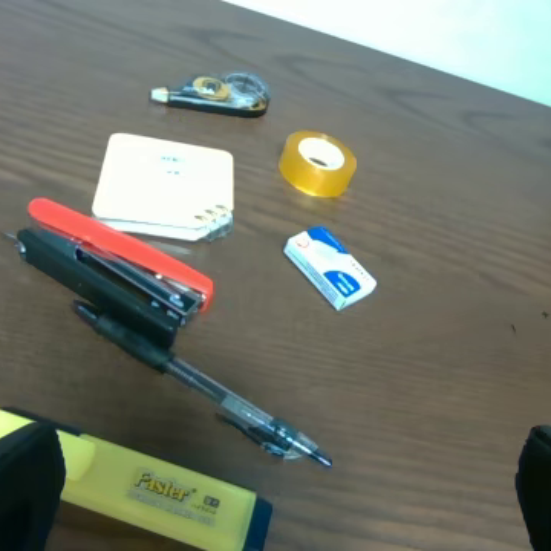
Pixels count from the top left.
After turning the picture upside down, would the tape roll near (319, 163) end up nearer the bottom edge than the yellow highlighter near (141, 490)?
yes
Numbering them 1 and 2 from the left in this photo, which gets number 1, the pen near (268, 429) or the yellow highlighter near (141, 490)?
the yellow highlighter
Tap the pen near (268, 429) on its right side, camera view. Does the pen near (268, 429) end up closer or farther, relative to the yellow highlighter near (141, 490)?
closer
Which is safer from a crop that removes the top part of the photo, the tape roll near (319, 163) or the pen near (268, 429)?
the pen
